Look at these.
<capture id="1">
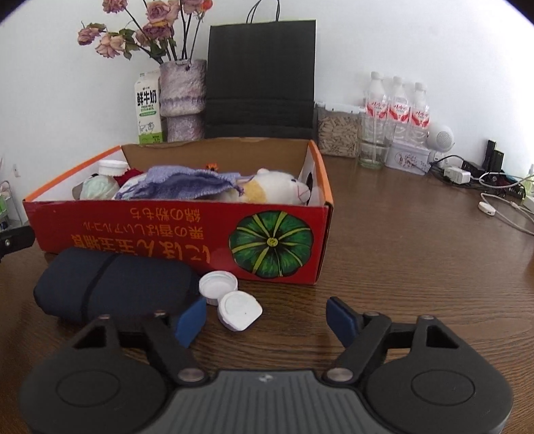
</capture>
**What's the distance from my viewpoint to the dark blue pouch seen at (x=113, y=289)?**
14.4cm

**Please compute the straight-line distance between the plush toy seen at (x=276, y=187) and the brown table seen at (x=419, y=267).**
16.5cm

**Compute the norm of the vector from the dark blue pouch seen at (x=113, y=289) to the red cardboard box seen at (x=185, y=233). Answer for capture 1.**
6.7cm

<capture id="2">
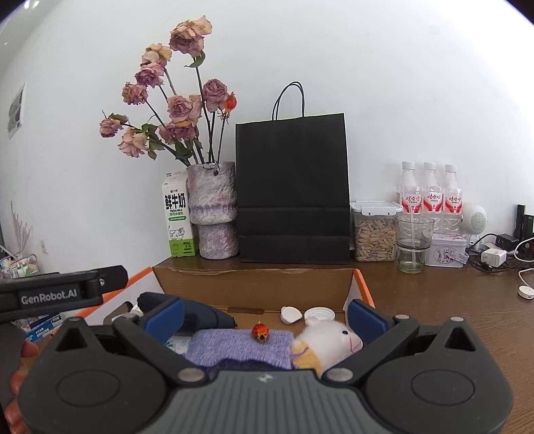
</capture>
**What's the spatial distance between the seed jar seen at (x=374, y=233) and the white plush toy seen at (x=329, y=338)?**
35.6cm

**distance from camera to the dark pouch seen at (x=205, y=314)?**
23.5cm

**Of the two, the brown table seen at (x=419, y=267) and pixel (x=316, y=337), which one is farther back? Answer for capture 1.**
The brown table seen at (x=419, y=267)

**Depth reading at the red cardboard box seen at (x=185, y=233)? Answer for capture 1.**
18.0cm

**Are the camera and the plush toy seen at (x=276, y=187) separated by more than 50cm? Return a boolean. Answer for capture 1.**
False

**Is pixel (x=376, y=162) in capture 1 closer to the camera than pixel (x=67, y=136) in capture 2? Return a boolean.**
True

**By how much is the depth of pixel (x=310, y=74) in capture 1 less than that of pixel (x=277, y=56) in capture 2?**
11.6cm

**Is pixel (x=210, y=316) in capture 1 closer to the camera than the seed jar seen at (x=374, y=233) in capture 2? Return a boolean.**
True

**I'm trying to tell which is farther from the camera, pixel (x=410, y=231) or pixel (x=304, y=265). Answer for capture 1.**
Pixel (x=410, y=231)

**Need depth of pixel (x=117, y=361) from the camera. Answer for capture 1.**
5.1cm

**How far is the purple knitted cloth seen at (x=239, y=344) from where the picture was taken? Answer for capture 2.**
18.2cm

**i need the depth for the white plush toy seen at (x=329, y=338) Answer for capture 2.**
21.6cm

